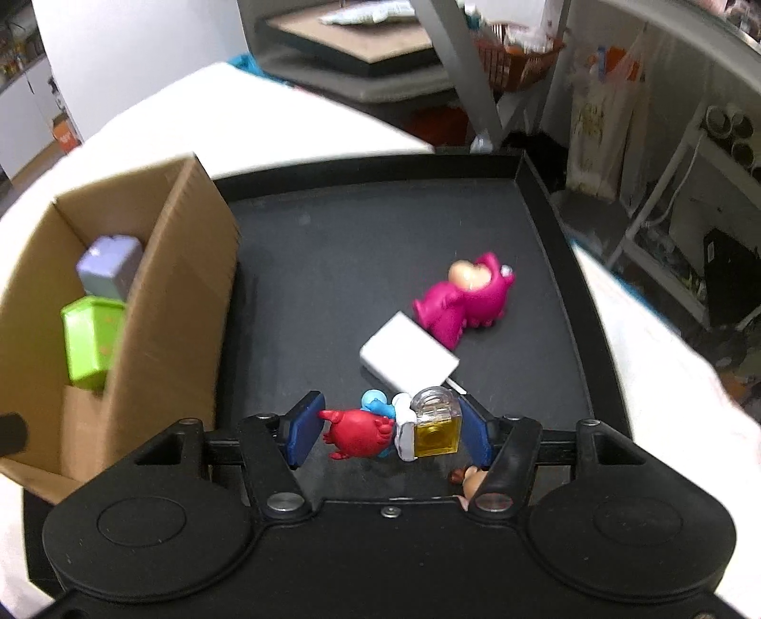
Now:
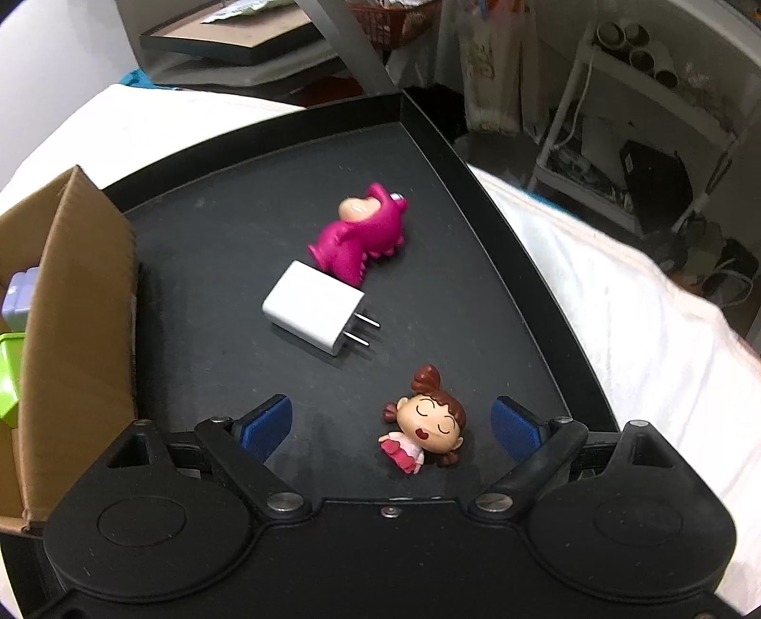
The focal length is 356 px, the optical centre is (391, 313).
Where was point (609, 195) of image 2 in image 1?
[686, 279]
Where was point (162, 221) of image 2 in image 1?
[263, 228]
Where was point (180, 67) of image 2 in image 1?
[291, 61]
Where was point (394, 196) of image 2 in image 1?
[504, 270]
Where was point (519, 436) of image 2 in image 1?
on the gripper
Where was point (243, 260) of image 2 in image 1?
[343, 293]
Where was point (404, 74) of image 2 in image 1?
[512, 118]
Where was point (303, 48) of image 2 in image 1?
[419, 71]
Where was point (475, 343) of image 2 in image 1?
[546, 426]
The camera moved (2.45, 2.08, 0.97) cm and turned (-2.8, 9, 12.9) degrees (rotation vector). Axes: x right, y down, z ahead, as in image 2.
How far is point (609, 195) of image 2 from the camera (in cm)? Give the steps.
In image 1: (686, 279)
Lens distortion: too large to triangulate
Estimated depth ≈ 50.9 cm
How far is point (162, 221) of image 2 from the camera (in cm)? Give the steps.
In image 1: (263, 228)
Lens distortion: too large to triangulate
Estimated depth ≈ 22.6 cm
